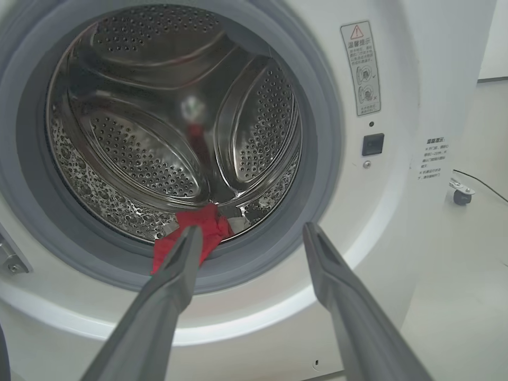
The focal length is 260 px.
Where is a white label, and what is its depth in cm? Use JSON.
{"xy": [357, 36], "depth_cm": 19.1}
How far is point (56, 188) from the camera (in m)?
0.276
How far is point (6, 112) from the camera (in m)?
0.202
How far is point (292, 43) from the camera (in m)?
0.194
